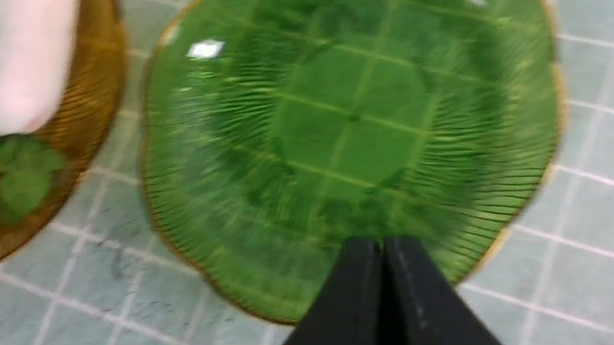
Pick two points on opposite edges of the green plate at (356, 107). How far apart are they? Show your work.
Real size ≈ 24.3 cm
Edge pixels: (144, 158), (555, 57)
Size in pixels = √((555 - 144)² + (158 - 57)²) = 423 px
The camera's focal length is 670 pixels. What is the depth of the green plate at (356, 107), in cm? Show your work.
Depth = focal length · real size / size in pixels = 670 · 24.3 / 423 = 38.5 cm
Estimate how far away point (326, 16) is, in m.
0.43
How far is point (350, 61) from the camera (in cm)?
42.7
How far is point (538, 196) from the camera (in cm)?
38.8
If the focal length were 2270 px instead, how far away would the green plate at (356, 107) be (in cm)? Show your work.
Depth = focal length · real size / size in pixels = 2270 · 24.3 / 423 = 130.4 cm
